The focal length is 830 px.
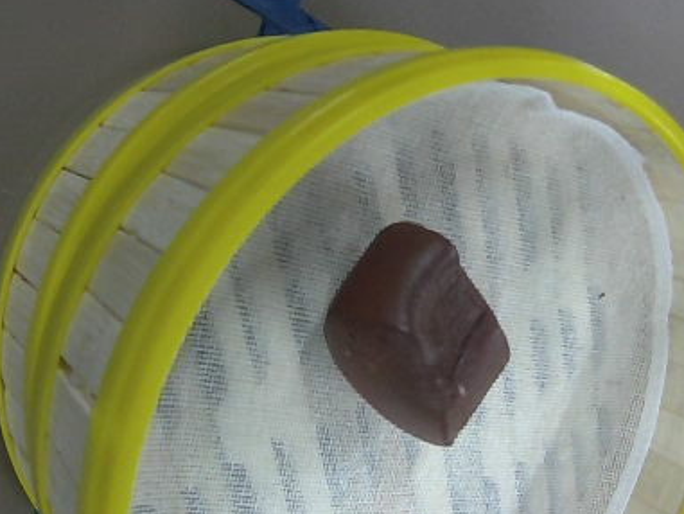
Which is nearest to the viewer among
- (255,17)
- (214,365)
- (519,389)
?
(214,365)

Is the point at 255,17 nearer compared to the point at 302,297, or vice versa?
the point at 302,297

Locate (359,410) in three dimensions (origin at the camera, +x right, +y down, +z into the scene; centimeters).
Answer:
(0.5, 4.6, 25.0)

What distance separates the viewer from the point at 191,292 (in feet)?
0.574

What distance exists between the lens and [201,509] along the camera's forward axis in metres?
0.229

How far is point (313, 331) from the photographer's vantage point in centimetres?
23.5

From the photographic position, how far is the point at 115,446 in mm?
177

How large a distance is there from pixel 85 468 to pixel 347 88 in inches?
4.05

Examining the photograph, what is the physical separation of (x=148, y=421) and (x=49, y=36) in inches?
5.89

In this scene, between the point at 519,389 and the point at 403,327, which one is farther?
the point at 519,389

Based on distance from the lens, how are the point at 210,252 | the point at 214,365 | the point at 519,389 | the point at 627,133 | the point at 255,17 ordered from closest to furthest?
the point at 210,252 < the point at 214,365 < the point at 627,133 < the point at 519,389 < the point at 255,17

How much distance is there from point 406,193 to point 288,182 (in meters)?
0.068

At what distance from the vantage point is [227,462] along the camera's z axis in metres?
0.230

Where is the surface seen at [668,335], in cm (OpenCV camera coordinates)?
(11.6, 2.8, 29.4)

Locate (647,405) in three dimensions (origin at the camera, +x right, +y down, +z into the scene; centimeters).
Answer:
(11.2, 5.5, 30.4)

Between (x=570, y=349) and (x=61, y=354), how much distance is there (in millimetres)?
171

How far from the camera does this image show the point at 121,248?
20.3 centimetres

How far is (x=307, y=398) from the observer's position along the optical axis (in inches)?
9.43

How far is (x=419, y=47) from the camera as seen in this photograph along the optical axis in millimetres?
270

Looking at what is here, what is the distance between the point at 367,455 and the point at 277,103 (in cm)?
11.3

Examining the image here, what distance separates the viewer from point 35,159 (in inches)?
10.79

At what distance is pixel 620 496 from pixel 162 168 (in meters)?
0.208

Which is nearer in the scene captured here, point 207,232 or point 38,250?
point 207,232
